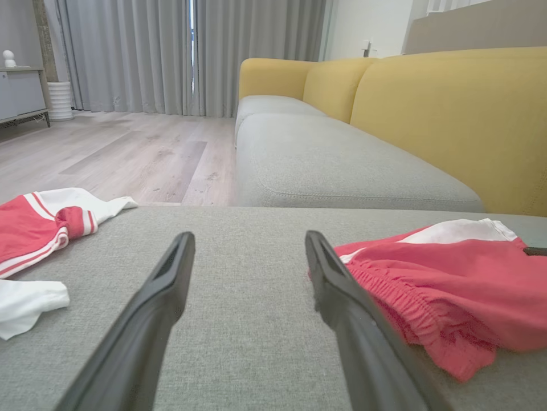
- pixel 184,111 to pixel 172,311 depth separation: 3.39 meters
- measured depth of pixel 305,192: 0.60 meters
- pixel 29,131 or pixel 127,80 in front: Pixel 29,131
